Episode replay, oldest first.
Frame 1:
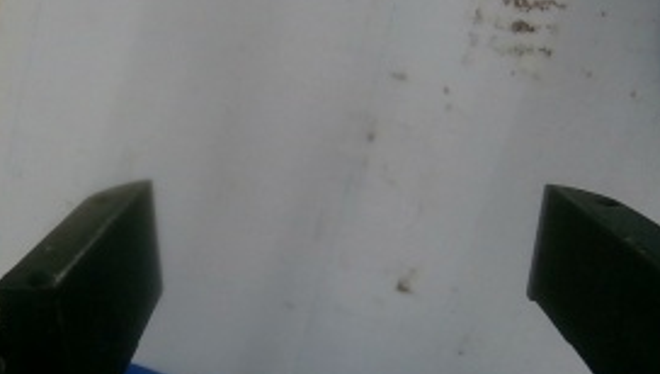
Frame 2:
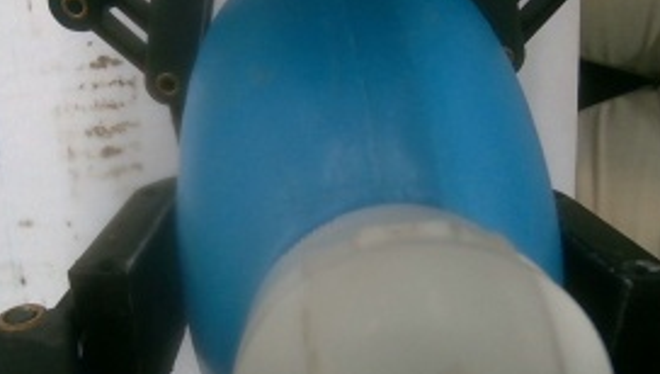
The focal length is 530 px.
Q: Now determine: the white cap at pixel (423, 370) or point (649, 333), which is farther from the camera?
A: Point (649, 333)
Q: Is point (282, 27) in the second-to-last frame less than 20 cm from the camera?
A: Nope
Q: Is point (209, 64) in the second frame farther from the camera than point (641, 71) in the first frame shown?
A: Nope
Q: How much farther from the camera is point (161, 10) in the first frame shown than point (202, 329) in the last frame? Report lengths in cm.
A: 18.5 cm
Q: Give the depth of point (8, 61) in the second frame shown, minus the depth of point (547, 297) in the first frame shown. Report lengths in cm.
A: 15.3 cm
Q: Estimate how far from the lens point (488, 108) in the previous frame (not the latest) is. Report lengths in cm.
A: About 25.5 cm
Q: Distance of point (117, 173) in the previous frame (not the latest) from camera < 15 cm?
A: Nope
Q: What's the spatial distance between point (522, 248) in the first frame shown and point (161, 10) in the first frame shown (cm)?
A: About 21.3 cm
